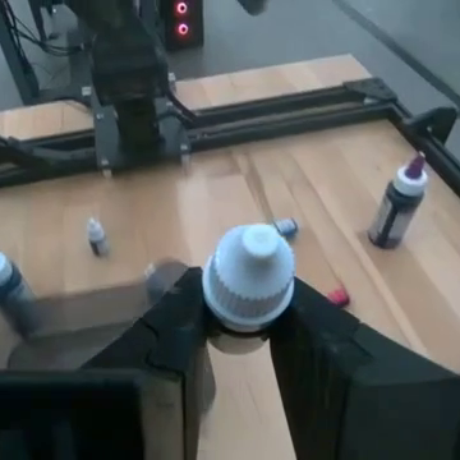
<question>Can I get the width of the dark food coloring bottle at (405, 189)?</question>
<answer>I'd say 3.3 cm.</answer>
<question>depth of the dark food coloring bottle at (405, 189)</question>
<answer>Somewhere near 40.4 cm.</answer>
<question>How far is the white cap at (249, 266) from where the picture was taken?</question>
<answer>The white cap at (249, 266) sits about 7.2 cm away.</answer>
